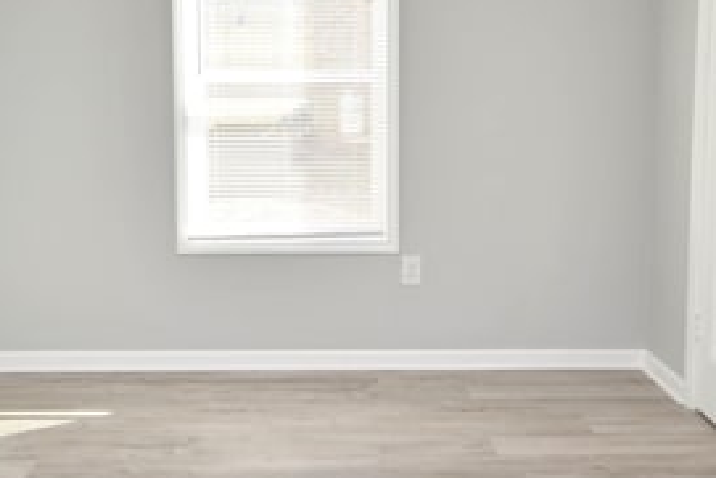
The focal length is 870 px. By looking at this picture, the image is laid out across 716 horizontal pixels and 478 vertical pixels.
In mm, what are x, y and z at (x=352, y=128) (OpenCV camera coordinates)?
(-25, -498, 3835)

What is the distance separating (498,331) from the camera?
13.2 ft

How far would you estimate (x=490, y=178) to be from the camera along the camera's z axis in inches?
153

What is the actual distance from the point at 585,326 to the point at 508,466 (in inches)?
44.2

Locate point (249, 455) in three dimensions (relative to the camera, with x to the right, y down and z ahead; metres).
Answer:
(-0.38, 0.75, 3.17)

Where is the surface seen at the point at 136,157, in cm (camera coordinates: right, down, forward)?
(-99, -37, 384)

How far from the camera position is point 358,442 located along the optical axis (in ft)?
10.7

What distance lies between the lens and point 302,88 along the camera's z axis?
3.79 metres

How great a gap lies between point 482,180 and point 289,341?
1134mm

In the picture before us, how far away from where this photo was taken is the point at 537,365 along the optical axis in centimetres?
403

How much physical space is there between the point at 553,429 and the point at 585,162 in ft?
3.91

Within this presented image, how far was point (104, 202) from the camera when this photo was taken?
387 cm

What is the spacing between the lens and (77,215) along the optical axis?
3.88 metres

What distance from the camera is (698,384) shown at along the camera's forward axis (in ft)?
11.6

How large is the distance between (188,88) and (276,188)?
586mm

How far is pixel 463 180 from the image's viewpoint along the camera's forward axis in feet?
12.8

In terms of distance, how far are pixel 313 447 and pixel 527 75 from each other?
5.97 ft

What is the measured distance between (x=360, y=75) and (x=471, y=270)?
1.01 m
